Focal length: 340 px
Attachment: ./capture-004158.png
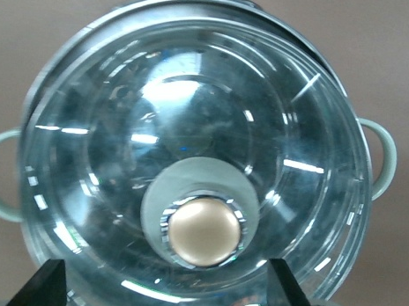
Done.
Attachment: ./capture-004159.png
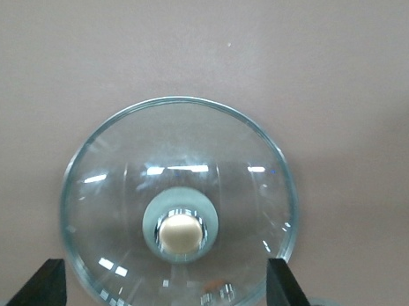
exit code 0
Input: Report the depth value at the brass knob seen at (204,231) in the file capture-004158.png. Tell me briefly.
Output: Roughly 17.9 centimeters from the viewpoint.
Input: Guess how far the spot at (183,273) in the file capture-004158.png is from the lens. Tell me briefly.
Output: Around 26.0 centimeters.
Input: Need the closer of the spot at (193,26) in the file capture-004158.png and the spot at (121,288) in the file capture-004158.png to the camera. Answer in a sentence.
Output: The spot at (193,26) in the file capture-004158.png is nearer.
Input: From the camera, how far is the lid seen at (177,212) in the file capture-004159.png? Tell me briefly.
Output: 30.9 centimeters.
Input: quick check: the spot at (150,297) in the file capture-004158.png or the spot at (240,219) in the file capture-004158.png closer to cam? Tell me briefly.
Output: Closer: the spot at (240,219) in the file capture-004158.png
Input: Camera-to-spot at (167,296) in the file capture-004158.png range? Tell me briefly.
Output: Somewhere near 25.9 centimeters.
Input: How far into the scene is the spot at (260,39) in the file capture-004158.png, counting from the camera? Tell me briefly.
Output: Roughly 21.6 centimeters from the viewpoint.
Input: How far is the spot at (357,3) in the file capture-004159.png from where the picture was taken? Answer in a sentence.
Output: It's 34.7 centimeters away.
